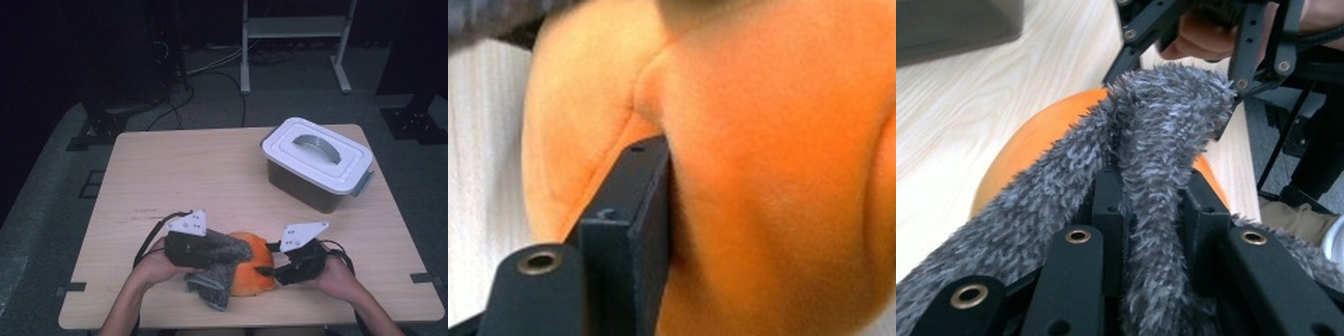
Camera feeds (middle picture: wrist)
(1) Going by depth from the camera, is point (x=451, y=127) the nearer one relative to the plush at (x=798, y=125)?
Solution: Nope.
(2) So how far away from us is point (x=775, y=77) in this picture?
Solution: 7.8 cm.
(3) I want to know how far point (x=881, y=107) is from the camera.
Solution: 7.9 cm.
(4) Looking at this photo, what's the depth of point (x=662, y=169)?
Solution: 8.3 cm.
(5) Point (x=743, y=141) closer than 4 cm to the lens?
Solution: Nope.
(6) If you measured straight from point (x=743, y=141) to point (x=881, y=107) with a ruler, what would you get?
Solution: 2.4 cm.
